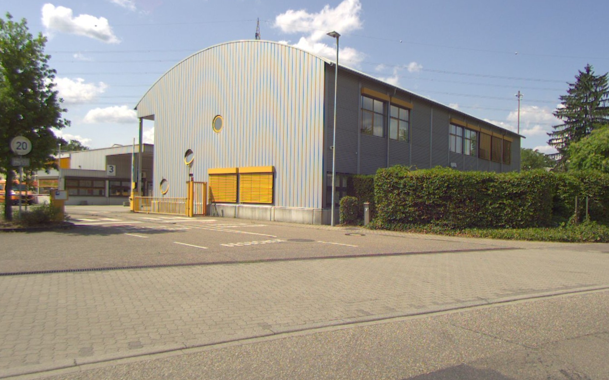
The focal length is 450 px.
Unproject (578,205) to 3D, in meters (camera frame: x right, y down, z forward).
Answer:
(11.21, 0.63, 18.64)

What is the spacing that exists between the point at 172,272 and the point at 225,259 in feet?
5.53

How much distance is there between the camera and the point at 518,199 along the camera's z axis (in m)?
16.6

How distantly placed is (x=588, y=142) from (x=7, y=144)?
50.6m

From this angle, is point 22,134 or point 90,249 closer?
point 90,249

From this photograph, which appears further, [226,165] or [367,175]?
[226,165]

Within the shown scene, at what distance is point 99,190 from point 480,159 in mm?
36667

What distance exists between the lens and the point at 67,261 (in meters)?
8.60

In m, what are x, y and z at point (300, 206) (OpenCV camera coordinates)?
(-0.18, 0.77, 21.07)

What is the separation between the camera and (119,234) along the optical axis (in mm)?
13330

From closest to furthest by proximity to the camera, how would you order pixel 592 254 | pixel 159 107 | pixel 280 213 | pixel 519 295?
pixel 519 295 < pixel 592 254 < pixel 280 213 < pixel 159 107

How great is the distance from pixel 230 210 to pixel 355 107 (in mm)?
8539

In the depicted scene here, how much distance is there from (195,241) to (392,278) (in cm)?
619

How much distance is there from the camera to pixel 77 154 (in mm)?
47377

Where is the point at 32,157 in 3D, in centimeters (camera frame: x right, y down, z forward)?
(-928, -106, 1508)

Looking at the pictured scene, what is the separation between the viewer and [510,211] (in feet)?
55.8

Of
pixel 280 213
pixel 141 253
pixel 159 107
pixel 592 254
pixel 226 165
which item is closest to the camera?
pixel 141 253

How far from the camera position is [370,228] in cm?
1801

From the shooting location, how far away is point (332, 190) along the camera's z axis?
22174 mm

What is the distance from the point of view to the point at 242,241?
1256cm

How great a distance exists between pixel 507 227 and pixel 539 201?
1844mm

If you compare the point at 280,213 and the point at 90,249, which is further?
the point at 280,213

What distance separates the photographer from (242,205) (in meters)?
23.8
